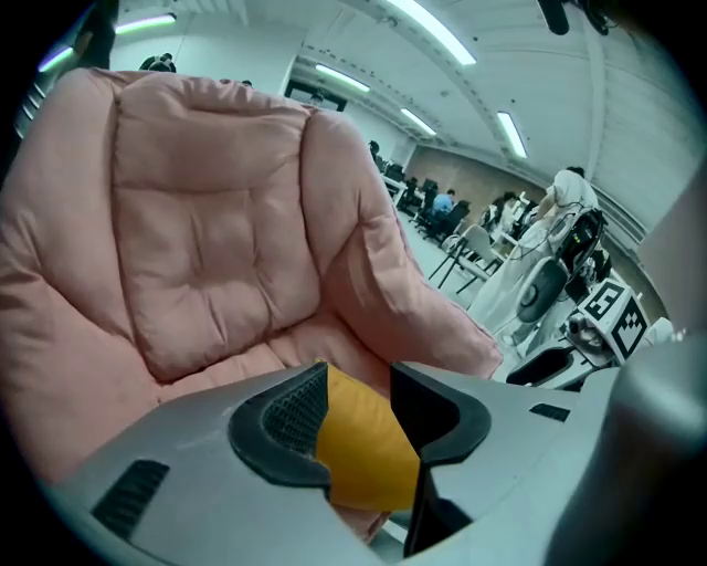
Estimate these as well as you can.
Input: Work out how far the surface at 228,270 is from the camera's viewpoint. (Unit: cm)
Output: 24.6cm
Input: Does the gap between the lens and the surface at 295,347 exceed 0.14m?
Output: Yes
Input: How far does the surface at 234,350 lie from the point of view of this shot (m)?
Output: 0.245m
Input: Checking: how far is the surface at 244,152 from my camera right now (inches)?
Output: 8.3in
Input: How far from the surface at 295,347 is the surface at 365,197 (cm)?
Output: 33.9cm
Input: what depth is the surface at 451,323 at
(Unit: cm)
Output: 26.0cm
